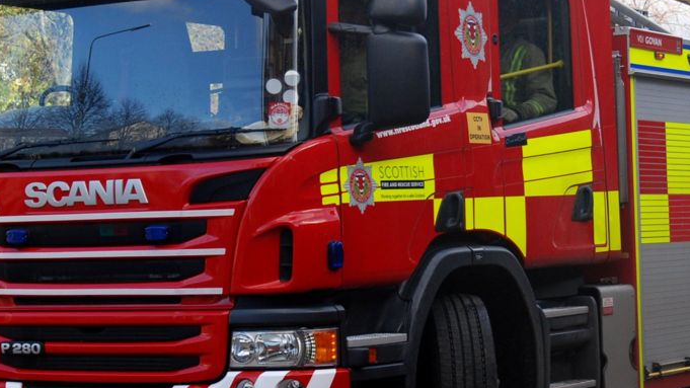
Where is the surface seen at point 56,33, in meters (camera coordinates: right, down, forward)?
(-1.34, -0.74, 6.82)

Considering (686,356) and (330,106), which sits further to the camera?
(686,356)

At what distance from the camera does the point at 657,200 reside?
863 centimetres

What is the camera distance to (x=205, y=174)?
6.23 m

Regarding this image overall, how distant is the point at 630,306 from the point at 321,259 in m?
2.74

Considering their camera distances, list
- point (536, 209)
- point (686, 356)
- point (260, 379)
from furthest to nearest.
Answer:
1. point (686, 356)
2. point (536, 209)
3. point (260, 379)

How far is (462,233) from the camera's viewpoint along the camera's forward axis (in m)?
7.09

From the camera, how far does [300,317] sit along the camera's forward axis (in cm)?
618

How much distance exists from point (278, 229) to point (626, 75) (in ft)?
10.3

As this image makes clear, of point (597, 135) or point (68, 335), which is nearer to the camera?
point (68, 335)

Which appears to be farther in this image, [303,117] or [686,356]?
[686,356]

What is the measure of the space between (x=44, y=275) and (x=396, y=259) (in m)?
1.58

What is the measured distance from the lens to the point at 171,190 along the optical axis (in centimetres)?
627

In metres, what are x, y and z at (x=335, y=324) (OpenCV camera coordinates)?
(-0.04, 0.56, 6.27)

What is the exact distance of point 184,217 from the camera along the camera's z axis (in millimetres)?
6260

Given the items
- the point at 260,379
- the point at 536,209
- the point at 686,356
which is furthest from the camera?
the point at 686,356

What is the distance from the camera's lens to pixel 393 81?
630 centimetres

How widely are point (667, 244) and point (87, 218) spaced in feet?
12.6

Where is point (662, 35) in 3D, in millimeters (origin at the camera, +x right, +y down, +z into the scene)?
(1949, -972, 8899)

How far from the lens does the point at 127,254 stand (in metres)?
6.35

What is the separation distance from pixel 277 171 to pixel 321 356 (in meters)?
0.81

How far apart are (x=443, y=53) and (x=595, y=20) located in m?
1.60

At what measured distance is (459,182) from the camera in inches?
275
